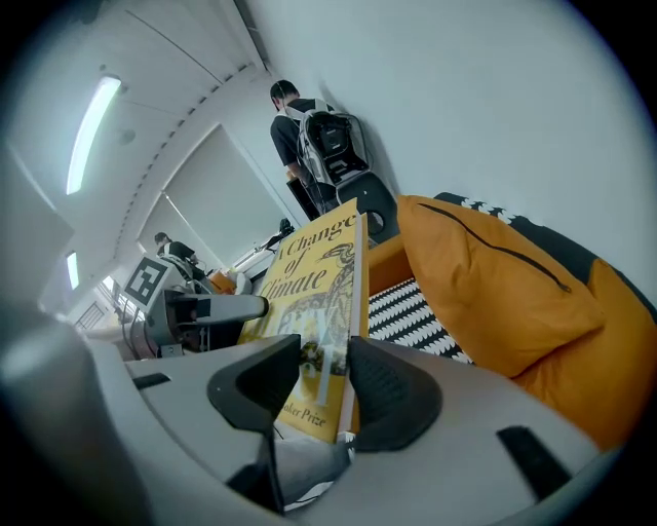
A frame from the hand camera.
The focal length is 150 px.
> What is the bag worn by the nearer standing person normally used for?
Carrying belongings on the back
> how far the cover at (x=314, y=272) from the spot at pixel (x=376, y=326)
47.7 cm
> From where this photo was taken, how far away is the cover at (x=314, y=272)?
13.6 cm
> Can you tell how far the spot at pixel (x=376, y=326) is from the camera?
51.7 cm
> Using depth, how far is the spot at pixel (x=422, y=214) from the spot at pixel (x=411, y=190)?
46.5 cm
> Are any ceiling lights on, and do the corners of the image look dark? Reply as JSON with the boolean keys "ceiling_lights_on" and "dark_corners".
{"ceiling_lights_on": true, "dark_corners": true}
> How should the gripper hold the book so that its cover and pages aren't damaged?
Firmly but gently, without crushing it
